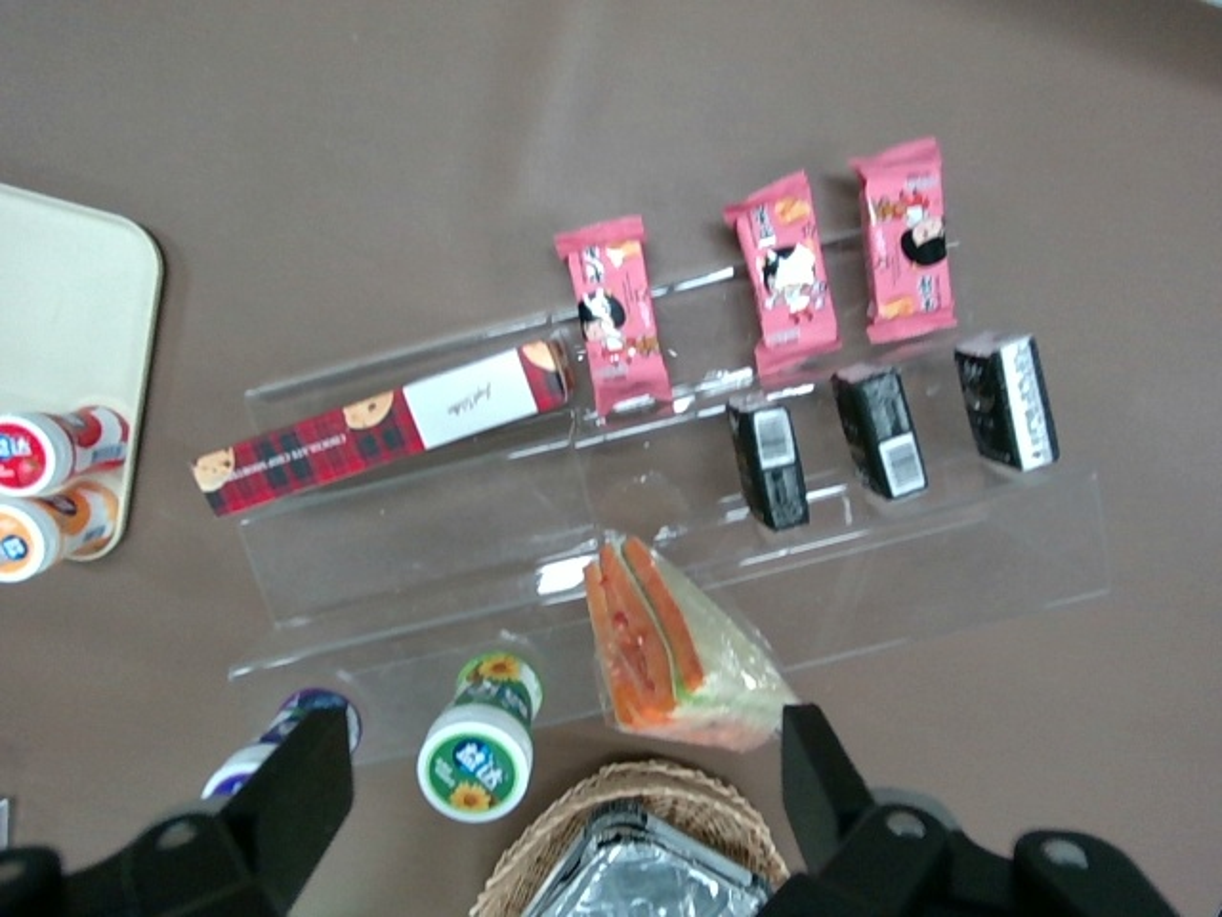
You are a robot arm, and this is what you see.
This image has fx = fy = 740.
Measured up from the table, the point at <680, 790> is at 53 mm.
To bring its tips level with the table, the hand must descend 412 mm.
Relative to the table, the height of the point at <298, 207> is 0 mm.
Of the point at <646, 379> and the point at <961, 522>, the point at <961, 522> is higher.
